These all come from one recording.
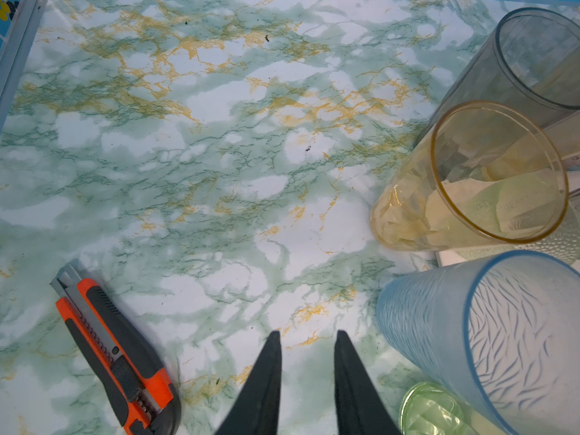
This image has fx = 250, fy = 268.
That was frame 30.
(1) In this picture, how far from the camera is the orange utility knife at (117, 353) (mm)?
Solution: 226 mm
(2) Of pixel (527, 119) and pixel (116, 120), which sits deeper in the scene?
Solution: Pixel (116, 120)
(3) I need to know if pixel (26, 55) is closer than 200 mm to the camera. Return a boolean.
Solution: False
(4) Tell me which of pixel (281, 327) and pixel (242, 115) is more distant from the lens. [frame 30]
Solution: Pixel (242, 115)
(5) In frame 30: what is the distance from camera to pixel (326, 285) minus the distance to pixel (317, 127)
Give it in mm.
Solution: -39 mm
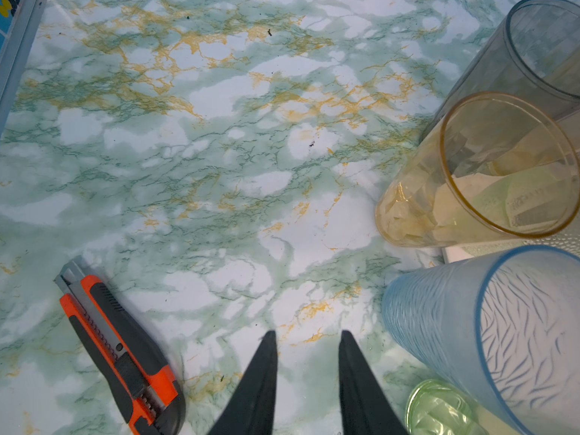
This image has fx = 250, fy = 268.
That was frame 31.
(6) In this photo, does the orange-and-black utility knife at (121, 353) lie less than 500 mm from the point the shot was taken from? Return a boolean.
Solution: True
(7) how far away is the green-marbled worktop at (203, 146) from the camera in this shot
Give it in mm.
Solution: 277 mm
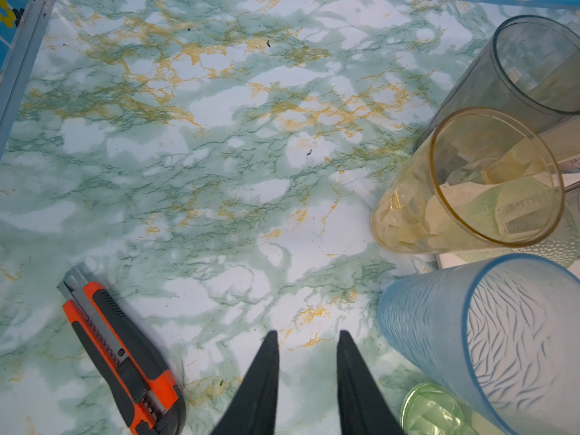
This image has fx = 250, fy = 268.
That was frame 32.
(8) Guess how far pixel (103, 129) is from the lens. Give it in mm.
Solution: 288 mm
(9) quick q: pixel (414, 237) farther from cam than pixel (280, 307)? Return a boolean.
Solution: False
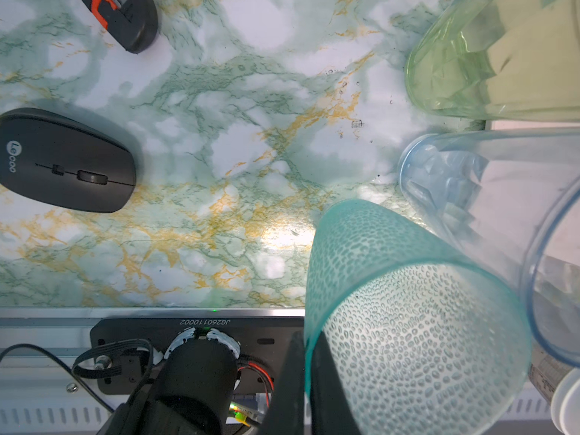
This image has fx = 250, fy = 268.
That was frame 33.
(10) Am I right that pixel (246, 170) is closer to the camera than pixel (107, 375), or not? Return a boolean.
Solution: True
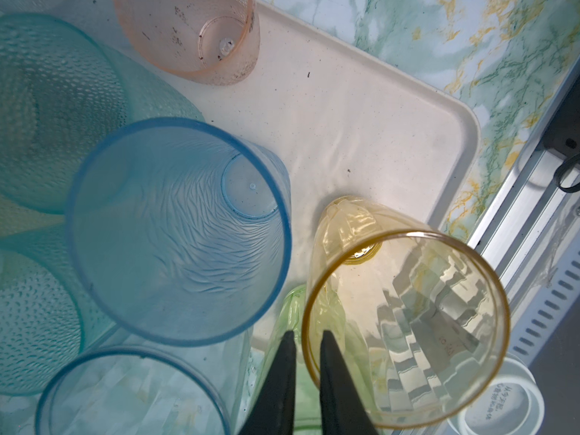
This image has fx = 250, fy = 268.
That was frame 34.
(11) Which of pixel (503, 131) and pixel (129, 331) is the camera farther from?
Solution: Pixel (503, 131)
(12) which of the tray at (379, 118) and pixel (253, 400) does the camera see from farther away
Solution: Pixel (253, 400)
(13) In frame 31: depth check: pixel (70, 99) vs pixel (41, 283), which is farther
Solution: Pixel (70, 99)
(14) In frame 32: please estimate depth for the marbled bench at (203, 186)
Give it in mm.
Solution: 277 mm
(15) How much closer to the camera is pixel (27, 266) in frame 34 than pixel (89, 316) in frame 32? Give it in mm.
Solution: 105 mm
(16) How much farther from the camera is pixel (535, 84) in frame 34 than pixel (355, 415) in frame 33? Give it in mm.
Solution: 87 mm
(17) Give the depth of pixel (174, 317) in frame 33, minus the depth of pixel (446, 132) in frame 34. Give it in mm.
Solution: 37 mm
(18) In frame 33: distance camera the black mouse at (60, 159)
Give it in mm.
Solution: 184 mm
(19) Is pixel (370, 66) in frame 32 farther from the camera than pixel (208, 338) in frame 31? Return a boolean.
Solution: True
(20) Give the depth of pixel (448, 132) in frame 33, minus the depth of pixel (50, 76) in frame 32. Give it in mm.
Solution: -109 mm
